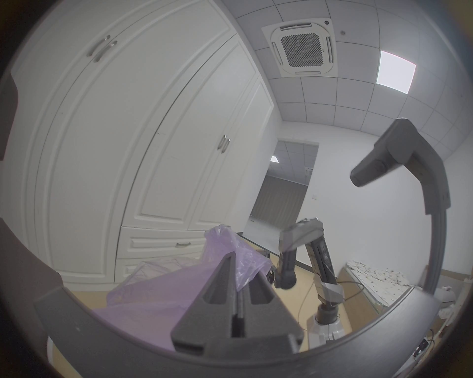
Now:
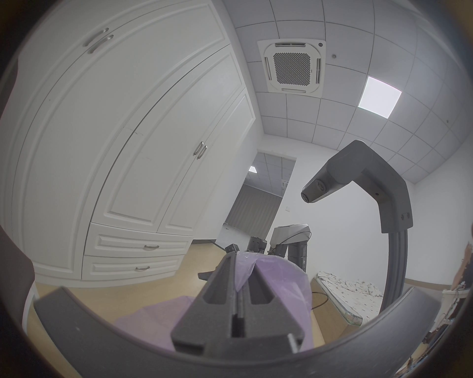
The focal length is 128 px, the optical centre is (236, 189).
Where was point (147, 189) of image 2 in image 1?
[176, 188]
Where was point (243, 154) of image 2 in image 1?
[265, 144]
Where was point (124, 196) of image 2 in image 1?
[153, 198]
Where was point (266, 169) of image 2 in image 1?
[288, 157]
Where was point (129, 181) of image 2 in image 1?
[157, 182]
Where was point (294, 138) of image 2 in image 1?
[314, 122]
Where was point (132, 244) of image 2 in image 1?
[164, 243]
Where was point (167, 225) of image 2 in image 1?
[197, 222]
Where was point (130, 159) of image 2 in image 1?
[156, 160]
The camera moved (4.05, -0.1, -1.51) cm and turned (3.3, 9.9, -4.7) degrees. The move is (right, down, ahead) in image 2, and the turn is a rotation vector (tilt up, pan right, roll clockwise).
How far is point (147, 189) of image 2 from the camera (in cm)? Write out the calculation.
Same point in image 1: (176, 188)
Lens distortion: too large to triangulate
Depth by eye ≈ 57.4 cm
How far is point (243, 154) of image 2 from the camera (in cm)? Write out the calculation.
Same point in image 1: (265, 144)
Lens distortion: small
With the camera's turn undone = (265, 144) rotated by (-3.3, -9.9, 4.7) degrees = (245, 155)
Shift in x = 245 - 243 = 2 px, too small to triangulate
Depth by eye ≈ 251.7 cm
